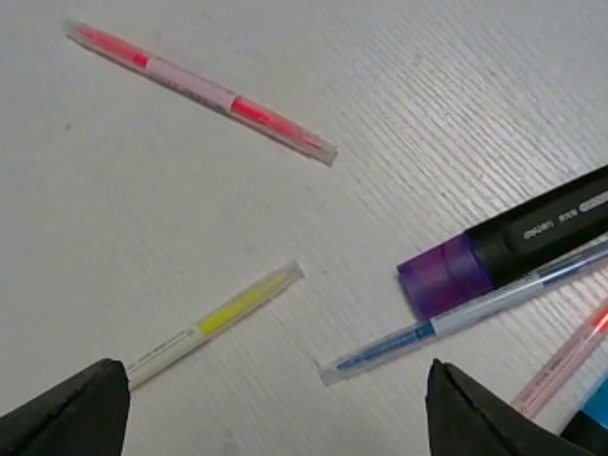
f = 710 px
Query: In standard image coordinates, where y grows downward, which of the pink pen at (127,54) or the yellow pen at (275,282) has the smaller y value?
Result: the pink pen
Query: If a grasp were aimed at the exact centre of this view, on which side of the gripper would the pink pen at (127,54) be, right or left?
Result: left
Query: Ranking the objects by how close they appear to the image's bottom edge, closest first, does the pink pen at (127,54) rank above the thin blue pen at (607,253)?
Result: no
Query: Reading the picture like a line of English text, which of the yellow pen at (275,282) or the pink pen at (127,54) would you reach last?
Result: the yellow pen
Query: If this photo were mirrored by mistake, on which side of the yellow pen at (275,282) would the thin blue pen at (607,253) appear, right or left?
Result: left
